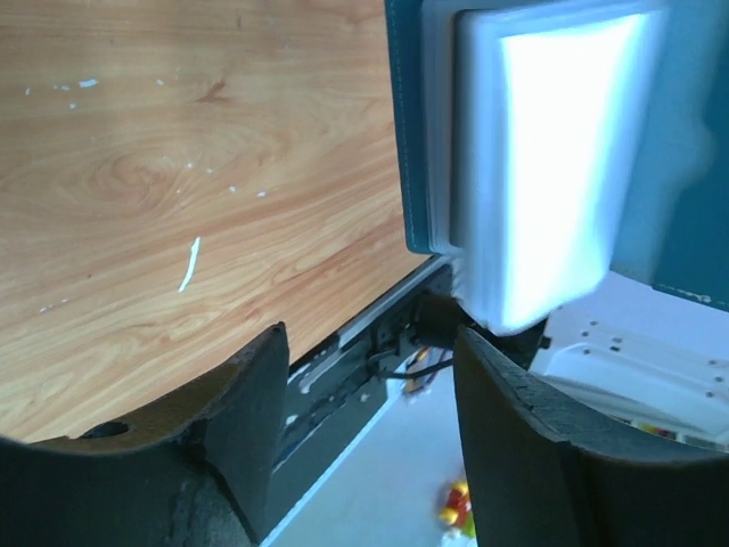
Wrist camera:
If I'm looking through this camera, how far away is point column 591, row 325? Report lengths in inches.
Close to 18.9 inches.
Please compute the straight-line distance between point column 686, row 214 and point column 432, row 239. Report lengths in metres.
Looks like 0.083 metres.
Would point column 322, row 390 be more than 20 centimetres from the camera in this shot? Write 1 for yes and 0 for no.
1
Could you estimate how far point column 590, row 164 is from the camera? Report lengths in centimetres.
About 15.0 centimetres.
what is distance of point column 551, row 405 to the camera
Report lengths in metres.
About 0.088 metres.
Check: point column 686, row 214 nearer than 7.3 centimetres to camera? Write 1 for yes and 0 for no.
0
